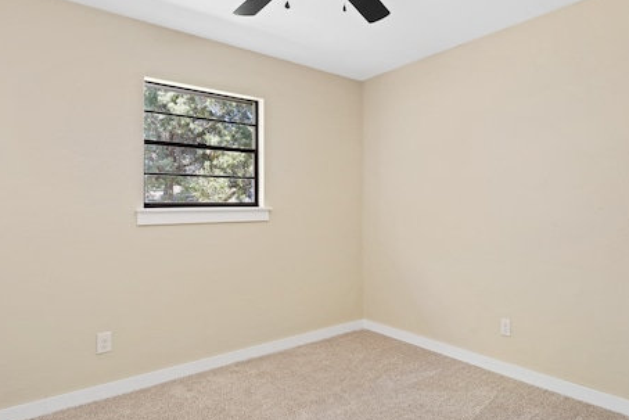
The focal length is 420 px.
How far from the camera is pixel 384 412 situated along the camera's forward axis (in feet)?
7.81

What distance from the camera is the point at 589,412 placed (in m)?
2.21

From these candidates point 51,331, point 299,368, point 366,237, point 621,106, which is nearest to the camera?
point 621,106

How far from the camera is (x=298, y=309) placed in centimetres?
360

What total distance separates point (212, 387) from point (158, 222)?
3.74 ft

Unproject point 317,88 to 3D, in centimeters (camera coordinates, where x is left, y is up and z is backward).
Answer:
(-5, 109, -370)

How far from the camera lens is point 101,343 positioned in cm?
274

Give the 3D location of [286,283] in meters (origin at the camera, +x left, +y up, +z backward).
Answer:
(0.22, -0.61, -3.53)

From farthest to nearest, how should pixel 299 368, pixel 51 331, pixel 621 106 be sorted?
pixel 299 368 → pixel 51 331 → pixel 621 106

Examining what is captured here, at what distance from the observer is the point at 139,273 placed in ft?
9.40

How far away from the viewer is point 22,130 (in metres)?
2.50

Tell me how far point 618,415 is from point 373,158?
263cm

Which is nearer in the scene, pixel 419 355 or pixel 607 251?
pixel 607 251

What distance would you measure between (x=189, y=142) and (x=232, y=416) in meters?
1.85

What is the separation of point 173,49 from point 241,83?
52 cm

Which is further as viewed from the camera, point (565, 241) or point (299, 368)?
point (299, 368)

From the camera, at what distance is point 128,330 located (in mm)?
2831

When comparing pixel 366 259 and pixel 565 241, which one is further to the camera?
pixel 366 259

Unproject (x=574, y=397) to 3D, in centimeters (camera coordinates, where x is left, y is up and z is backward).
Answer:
(-158, -114, -238)

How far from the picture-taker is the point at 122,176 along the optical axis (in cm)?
280

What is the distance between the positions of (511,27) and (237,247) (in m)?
2.53

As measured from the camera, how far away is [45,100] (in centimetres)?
255

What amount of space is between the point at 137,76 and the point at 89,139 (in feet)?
1.67
